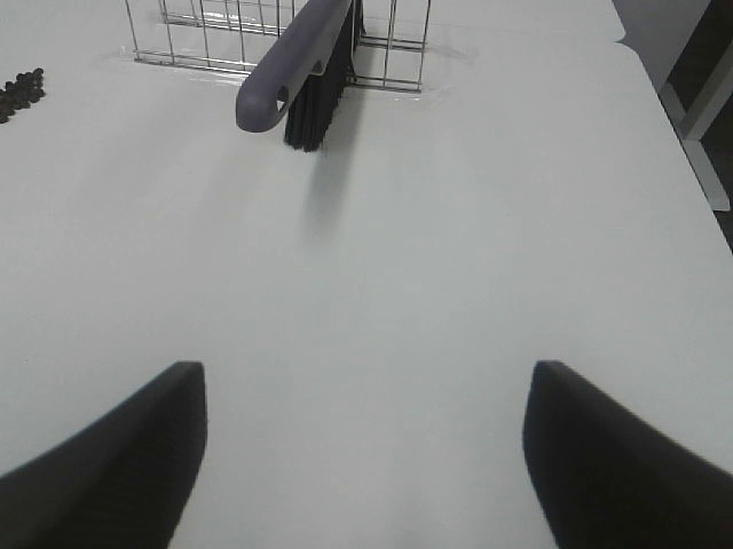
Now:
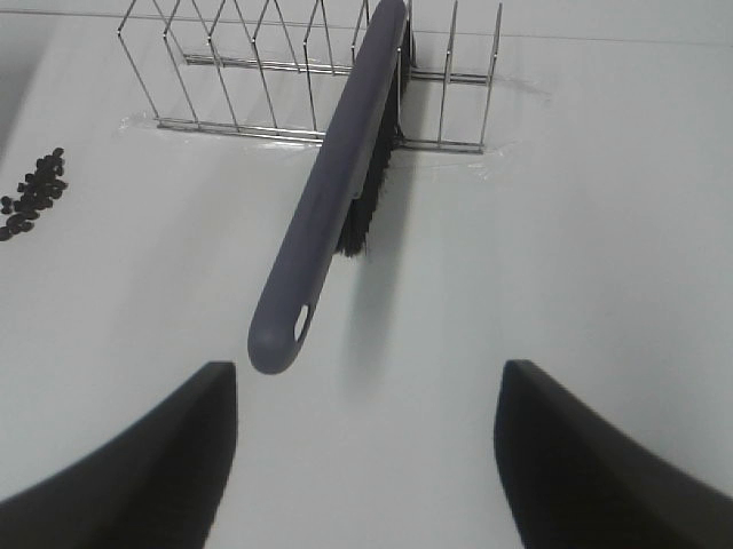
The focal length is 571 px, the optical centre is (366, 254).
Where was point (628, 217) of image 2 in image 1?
[540, 135]
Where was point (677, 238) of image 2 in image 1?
[579, 149]
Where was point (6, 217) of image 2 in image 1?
out of view
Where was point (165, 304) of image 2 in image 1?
[135, 178]
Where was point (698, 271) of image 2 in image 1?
[597, 169]
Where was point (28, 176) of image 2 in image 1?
[8, 84]
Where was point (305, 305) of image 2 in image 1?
[284, 89]
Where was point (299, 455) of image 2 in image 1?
[262, 285]
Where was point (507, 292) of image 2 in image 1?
[445, 179]
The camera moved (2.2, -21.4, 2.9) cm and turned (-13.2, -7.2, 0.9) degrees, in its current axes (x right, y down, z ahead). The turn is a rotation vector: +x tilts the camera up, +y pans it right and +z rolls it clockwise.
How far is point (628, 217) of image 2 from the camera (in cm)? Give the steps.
Same point in image 1: (540, 135)
Lens distortion: small
With the camera's turn undone = (540, 135) rotated by (13.2, 7.2, -0.9) degrees = (638, -26)
Disparity in y = -26 - 217 = -243 px
Pixels from centre = -26 - 254 = -280 px
Depth = (focal length × move down - pixels from centre × move ahead) / disparity = (571 × (-21.4) - (-280) × 2.9) / (-243) = (-12219.4 - (-812)) / (-243) = -11407.4 / (-243) = 46.9 cm
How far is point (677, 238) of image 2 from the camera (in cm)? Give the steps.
Same point in image 1: (579, 149)
Lens distortion: small
With the camera's turn undone = (579, 149) rotated by (13.2, 7.2, -0.9) degrees = (683, -12)
Disparity in y = -12 - 238 = -250 px
Pixels from centre = -12 - 254 = -266 px
Depth = (focal length × move down - pixels from centre × move ahead) / disparity = (571 × (-21.4) - (-266) × 2.9) / (-250) = (-12219.4 - (-771.4)) / (-250) = -11448 / (-250) = 45.8 cm
